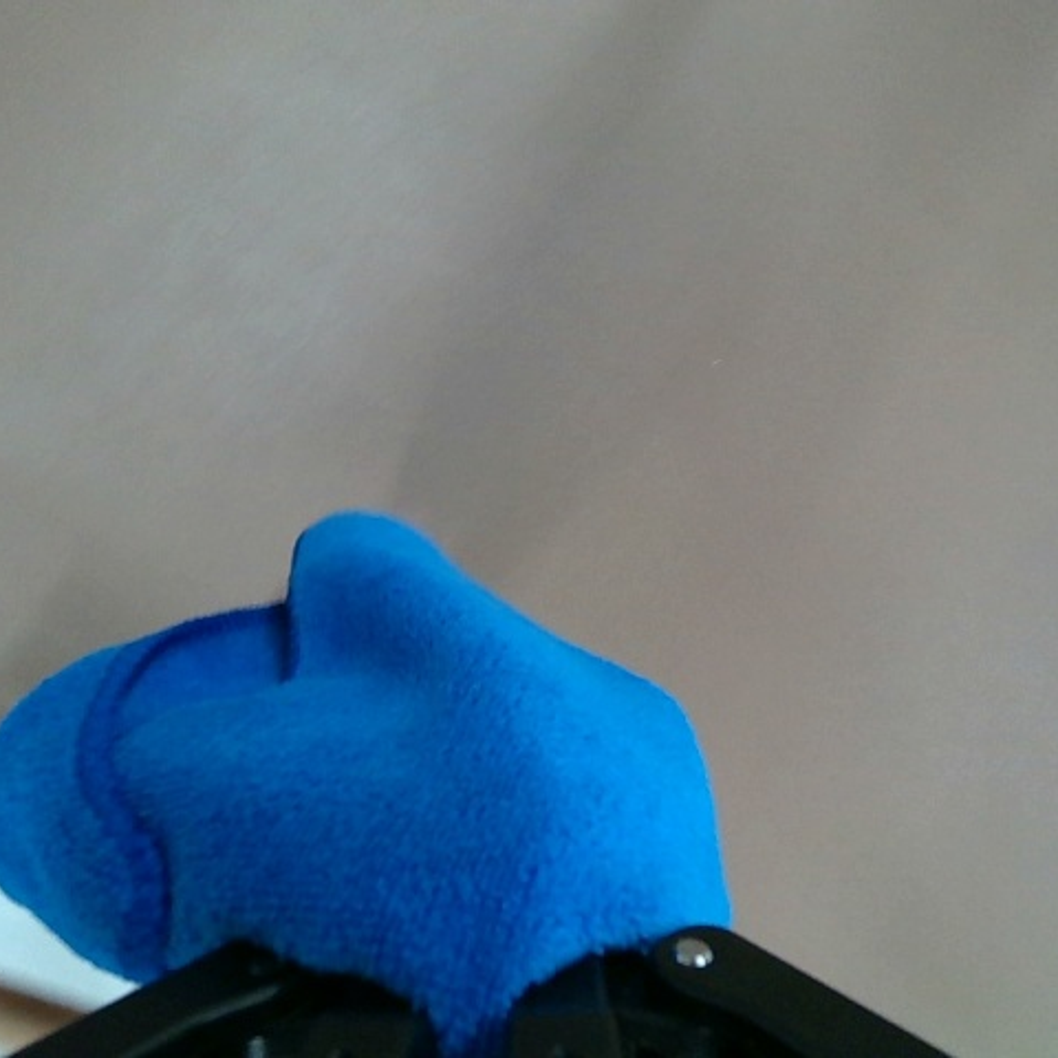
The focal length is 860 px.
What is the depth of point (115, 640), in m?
0.318
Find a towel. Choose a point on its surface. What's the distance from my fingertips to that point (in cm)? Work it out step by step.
Where the fingertips would meet: pixel (508, 861), depth ≈ 16.4 cm
Towel: pixel (366, 776), depth ≈ 10.6 cm
Ahead = object depth − fingertip depth = 10.6 − 16.4 = -5.8 cm
Right of the fingertips ≈ -1.4 cm
Down from the fingertips ≈ -3.3 cm
Straight-line distance = √(ahead² + right² + down²) = √((-5.8)² + (-1.4)² + (-3.3)²) = 6.8 cm
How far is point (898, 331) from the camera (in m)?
0.476
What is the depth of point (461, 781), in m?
0.105
